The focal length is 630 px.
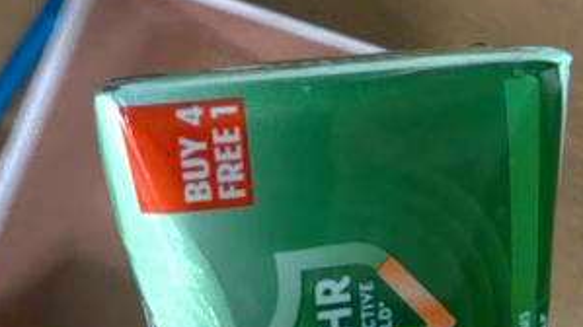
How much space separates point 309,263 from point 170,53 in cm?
32.2

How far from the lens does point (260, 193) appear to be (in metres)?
0.07

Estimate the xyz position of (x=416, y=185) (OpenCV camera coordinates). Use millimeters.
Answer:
(14, 2, 68)

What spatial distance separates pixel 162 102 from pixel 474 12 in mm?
326

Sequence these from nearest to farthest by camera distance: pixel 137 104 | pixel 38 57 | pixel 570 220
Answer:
1. pixel 137 104
2. pixel 570 220
3. pixel 38 57

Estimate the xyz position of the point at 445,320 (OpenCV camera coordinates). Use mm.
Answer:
(18, 18, 71)

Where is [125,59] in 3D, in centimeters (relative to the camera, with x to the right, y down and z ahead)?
(-9.0, -5.6, 35.4)

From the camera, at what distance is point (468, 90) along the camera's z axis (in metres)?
0.07

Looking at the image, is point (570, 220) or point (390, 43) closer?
point (570, 220)

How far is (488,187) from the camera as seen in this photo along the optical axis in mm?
68

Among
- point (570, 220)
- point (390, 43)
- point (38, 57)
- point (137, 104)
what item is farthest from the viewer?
point (38, 57)

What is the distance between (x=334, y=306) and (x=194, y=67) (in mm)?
317

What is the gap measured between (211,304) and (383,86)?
0.100 feet

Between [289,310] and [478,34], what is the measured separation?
0.32 meters

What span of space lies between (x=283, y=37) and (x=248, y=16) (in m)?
0.02

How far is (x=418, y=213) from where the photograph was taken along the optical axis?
69 mm

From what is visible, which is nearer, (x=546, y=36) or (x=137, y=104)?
(x=137, y=104)

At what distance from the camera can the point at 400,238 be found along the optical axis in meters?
0.07

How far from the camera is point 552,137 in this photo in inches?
2.69

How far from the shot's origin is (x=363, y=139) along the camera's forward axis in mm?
67

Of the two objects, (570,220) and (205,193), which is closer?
(205,193)

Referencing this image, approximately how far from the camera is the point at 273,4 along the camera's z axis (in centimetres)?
37.7

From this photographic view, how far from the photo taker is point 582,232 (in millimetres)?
332
